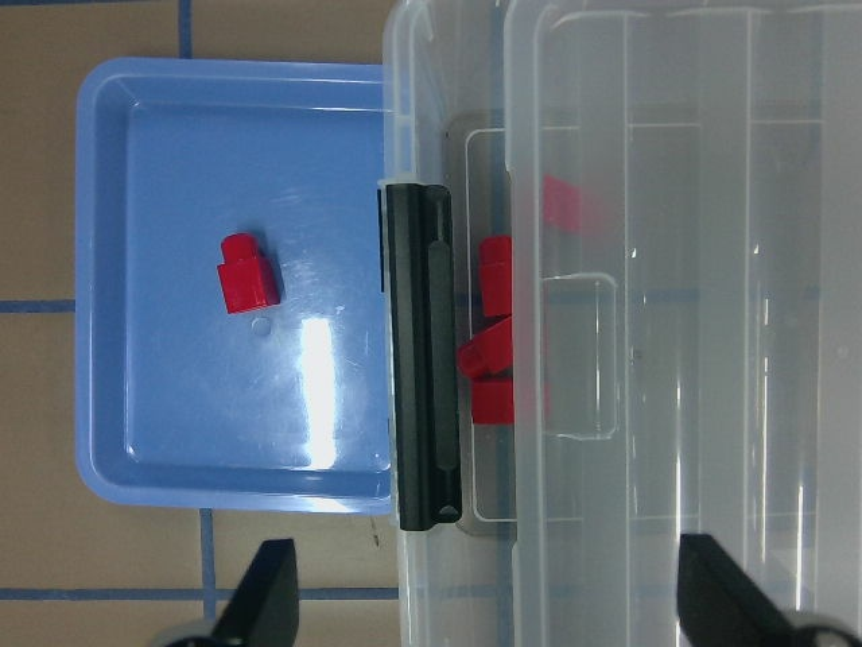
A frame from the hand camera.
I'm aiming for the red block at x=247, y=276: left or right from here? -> left
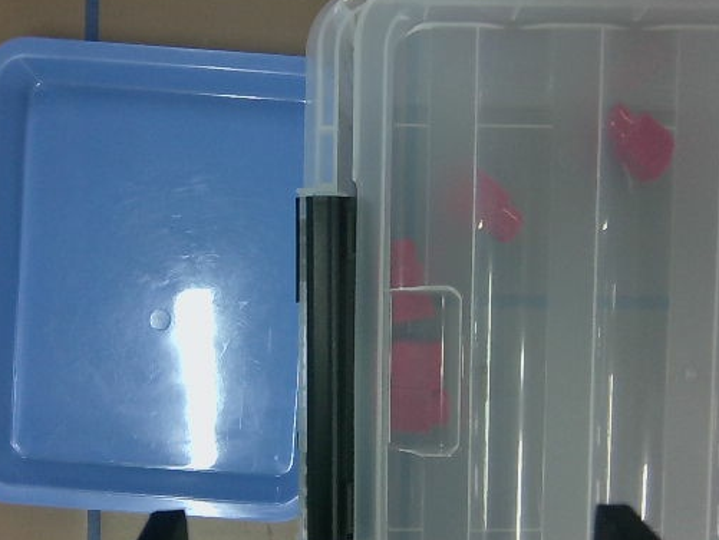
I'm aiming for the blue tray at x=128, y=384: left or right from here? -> left
